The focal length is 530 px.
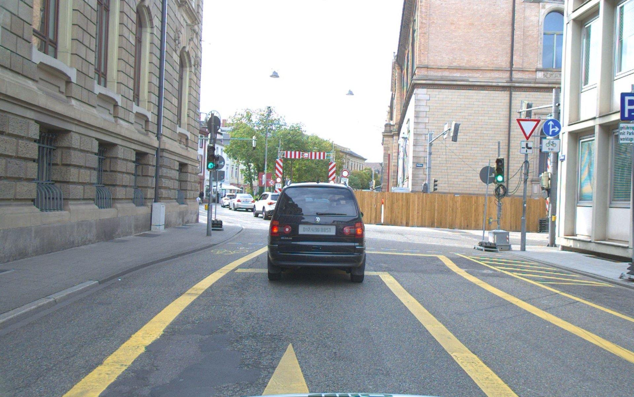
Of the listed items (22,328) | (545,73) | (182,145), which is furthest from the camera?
(545,73)

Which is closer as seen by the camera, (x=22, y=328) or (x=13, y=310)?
(x=22, y=328)

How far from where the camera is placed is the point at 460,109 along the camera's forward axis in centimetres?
3800

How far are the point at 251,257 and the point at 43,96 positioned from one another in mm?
5620

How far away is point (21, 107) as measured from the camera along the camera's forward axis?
33.9 feet

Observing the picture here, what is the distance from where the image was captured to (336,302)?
764cm

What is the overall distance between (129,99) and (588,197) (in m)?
15.3

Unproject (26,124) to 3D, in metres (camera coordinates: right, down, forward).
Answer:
(-5.84, -1.33, 10.55)

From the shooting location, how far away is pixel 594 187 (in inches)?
656

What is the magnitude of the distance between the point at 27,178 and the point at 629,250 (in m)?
15.1

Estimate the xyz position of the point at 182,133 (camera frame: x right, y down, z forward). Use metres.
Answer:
(-6.23, -2.59, 23.68)

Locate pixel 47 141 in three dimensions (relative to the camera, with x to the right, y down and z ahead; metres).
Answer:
(-6.34, -1.19, 12.32)

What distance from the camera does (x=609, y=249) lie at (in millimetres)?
15783

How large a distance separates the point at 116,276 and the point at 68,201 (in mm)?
4040

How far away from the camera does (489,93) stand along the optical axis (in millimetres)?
37947

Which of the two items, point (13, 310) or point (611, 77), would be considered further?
point (611, 77)

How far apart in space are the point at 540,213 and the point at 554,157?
41.0ft

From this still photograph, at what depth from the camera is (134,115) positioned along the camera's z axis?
17.4 meters

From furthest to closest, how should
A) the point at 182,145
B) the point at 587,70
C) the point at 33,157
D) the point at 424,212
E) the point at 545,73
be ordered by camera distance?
the point at 545,73
the point at 424,212
the point at 182,145
the point at 587,70
the point at 33,157

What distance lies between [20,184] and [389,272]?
7.51 meters

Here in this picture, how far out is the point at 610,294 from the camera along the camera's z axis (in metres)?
9.48

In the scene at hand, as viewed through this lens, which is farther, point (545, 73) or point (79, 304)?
point (545, 73)

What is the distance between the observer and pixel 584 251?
692 inches
